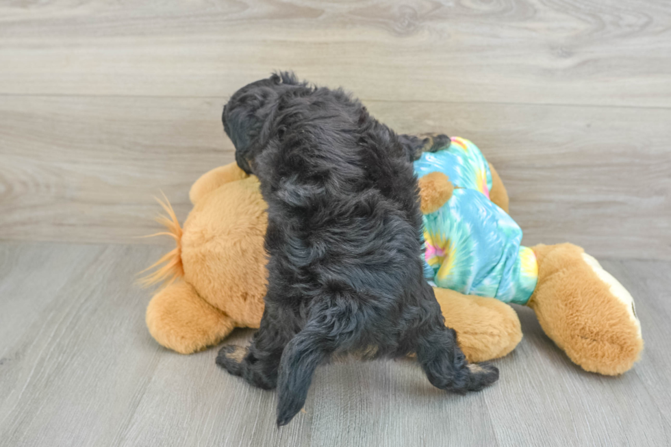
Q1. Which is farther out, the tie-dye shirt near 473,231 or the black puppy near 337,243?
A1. the tie-dye shirt

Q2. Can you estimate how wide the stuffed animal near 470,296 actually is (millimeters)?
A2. approx. 184mm

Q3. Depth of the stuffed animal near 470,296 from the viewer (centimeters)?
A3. approx. 54.9cm

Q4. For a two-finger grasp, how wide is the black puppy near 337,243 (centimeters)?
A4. approx. 11.5cm

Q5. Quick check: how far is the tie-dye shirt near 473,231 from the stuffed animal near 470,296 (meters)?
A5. approx. 0.060m

